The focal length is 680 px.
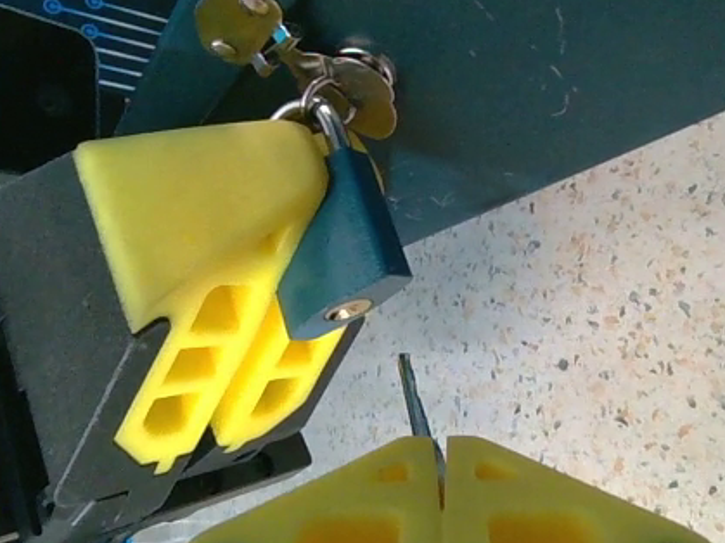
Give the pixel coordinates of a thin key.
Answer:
(410, 400)

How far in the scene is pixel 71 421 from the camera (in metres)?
0.11

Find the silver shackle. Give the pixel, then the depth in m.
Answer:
(324, 128), 0.116 m

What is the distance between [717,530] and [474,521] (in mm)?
97

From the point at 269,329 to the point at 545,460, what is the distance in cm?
9.9

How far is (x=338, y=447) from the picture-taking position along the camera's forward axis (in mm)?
302

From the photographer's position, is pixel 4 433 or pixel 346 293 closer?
pixel 346 293

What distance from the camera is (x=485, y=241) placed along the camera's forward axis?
0.22m

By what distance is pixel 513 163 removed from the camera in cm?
14.5

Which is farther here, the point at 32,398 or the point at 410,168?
the point at 410,168

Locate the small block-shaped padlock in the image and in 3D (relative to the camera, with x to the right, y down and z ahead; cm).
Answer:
(341, 255), at (-0.3, -0.3, 11.0)

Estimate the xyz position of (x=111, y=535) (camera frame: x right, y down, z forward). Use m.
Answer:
(-0.048, 0.051, 0.141)

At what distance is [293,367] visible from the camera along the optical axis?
139mm

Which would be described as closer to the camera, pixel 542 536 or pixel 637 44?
pixel 542 536

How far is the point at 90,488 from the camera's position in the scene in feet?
0.40

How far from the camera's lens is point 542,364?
19.1cm

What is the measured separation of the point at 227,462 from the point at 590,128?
10.5cm

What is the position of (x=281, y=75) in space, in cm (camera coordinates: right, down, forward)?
(-1.5, -3.6, 12.4)

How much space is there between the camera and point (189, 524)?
0.50 meters

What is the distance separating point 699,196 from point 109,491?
0.444 ft
